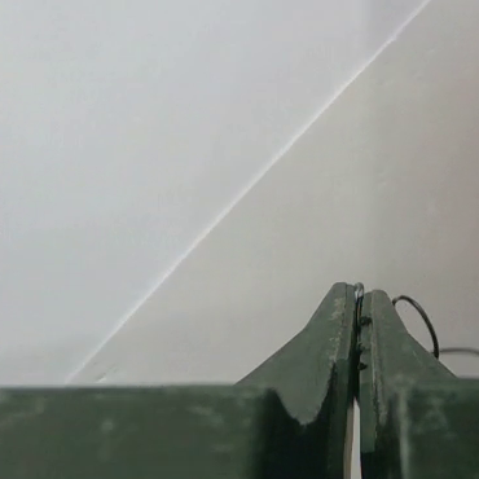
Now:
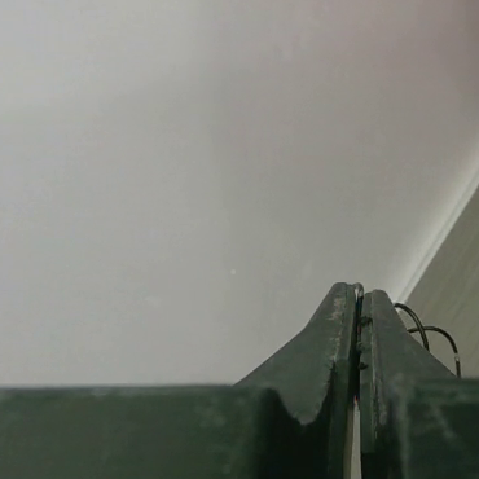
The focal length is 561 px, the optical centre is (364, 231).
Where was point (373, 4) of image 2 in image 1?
out of view
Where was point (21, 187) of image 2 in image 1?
[237, 359]
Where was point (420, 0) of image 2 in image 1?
out of view
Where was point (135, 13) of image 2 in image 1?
[329, 238]
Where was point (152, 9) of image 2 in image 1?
[340, 235]
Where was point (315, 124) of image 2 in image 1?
[449, 321]
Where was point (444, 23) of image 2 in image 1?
out of view
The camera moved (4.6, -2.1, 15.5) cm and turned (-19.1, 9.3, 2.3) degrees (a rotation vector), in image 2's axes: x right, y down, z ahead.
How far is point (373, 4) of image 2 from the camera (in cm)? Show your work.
Same point in image 1: out of view, so can't triangulate
Depth ~ 63.8 cm
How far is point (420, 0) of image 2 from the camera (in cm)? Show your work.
Same point in image 1: out of view, so can't triangulate
Depth ~ 67.4 cm
